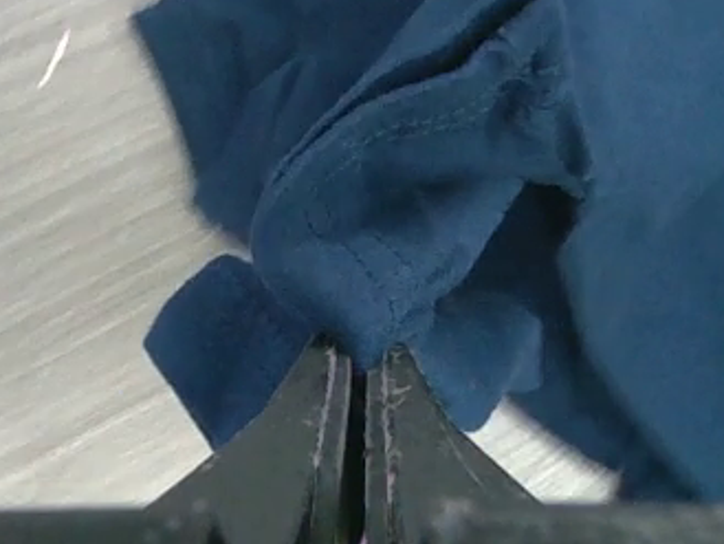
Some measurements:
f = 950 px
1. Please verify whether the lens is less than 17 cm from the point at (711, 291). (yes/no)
no
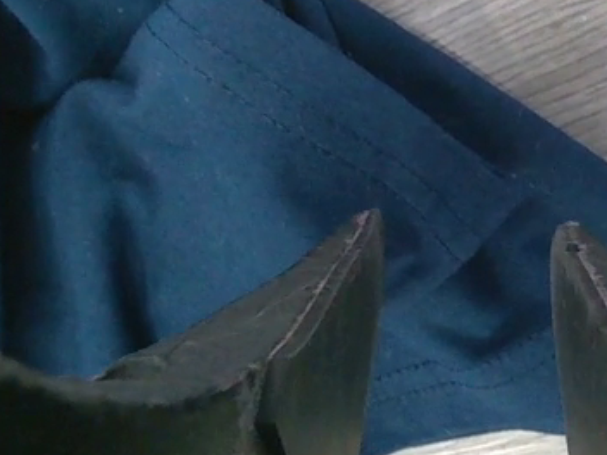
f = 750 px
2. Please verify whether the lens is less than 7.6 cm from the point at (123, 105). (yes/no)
no
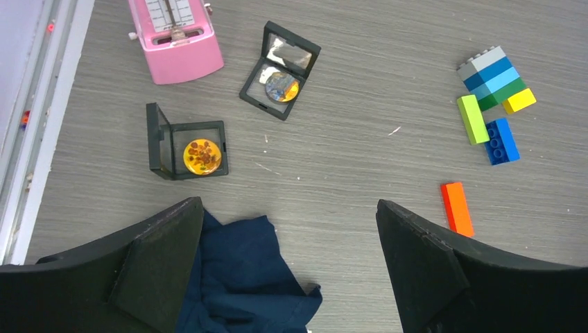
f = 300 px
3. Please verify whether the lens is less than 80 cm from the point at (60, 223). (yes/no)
yes
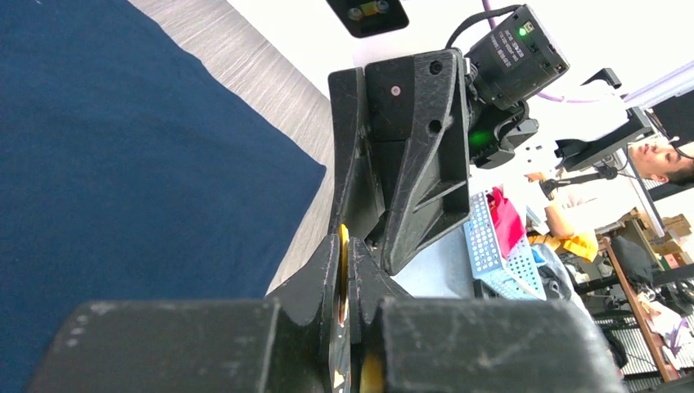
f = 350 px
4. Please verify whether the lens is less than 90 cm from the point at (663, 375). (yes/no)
no
